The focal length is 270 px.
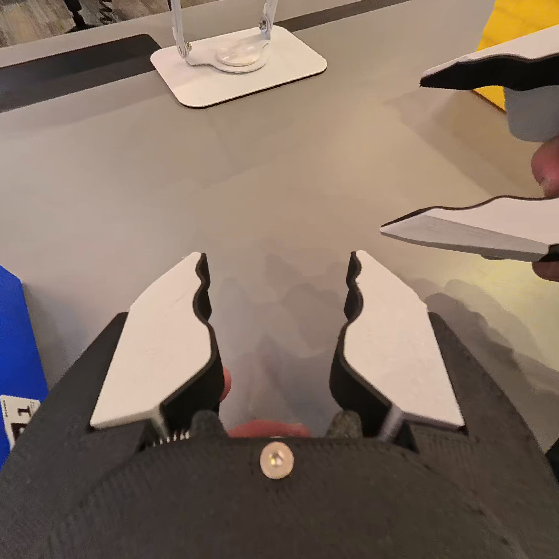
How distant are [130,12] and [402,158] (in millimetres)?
2951

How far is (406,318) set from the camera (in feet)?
0.280

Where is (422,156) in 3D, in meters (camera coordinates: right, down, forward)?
(0.162, -0.139, 0.301)

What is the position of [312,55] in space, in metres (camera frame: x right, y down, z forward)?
(0.050, -0.339, 0.398)

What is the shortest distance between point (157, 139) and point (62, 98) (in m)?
0.161

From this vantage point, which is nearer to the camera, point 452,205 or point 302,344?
point 302,344

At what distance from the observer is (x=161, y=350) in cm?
7.5

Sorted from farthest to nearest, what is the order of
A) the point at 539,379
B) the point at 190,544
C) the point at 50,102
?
the point at 50,102 → the point at 539,379 → the point at 190,544

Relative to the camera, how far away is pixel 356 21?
46.4 centimetres

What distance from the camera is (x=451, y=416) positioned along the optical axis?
6.0 cm

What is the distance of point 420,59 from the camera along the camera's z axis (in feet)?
1.328

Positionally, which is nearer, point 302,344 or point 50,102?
point 302,344

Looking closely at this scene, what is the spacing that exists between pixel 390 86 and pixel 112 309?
0.439m

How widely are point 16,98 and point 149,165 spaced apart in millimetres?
233

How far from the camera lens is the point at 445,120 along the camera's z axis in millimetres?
334

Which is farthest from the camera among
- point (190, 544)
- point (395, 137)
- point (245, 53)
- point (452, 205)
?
point (245, 53)

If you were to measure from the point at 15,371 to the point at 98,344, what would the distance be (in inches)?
5.40

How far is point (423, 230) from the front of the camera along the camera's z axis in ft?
0.413

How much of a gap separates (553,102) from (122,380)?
0.219m

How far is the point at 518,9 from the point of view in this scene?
0.281m

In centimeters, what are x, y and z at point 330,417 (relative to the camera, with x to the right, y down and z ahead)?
(3.3, 9.1, 17.9)

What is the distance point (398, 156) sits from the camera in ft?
0.986

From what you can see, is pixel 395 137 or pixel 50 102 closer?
pixel 395 137
